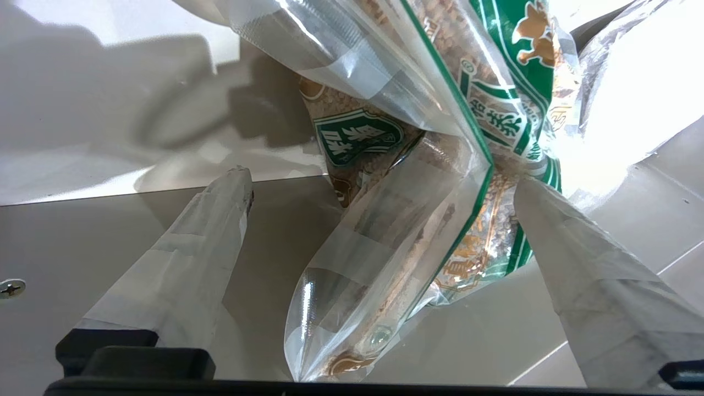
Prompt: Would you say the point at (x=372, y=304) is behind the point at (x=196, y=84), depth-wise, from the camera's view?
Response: no

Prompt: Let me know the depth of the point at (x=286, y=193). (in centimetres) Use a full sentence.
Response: The scene depth at the point at (x=286, y=193) is 20.6 centimeters.

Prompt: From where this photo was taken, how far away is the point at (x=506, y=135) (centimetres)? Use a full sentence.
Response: The picture puts the point at (x=506, y=135) at a depth of 11.2 centimeters.

